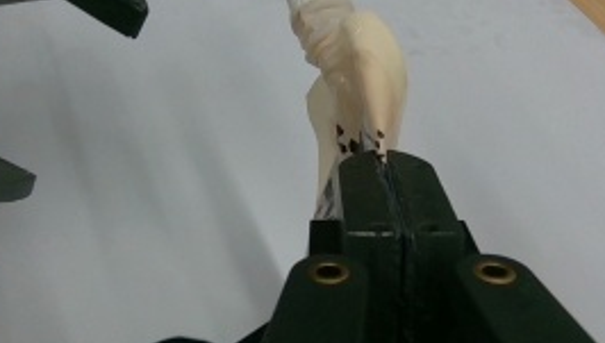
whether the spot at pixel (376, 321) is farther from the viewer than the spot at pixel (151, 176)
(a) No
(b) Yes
(a)
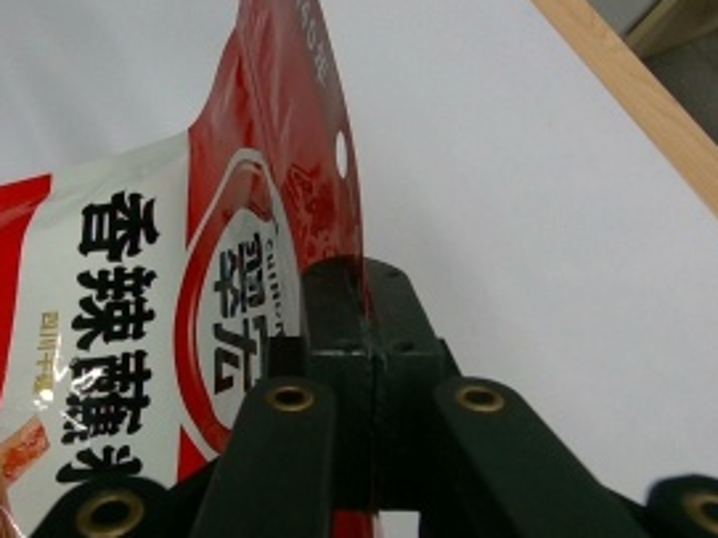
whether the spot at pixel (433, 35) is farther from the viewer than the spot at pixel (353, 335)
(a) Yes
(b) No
(a)
